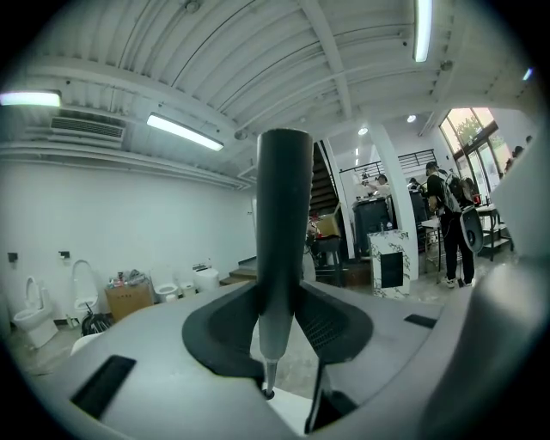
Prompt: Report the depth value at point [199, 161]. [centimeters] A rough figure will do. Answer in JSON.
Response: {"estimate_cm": 370}

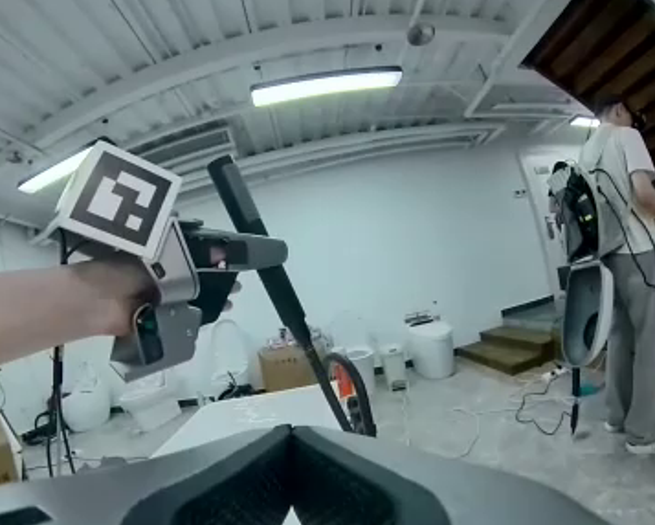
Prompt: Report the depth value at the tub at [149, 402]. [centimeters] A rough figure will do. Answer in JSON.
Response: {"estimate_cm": 325}

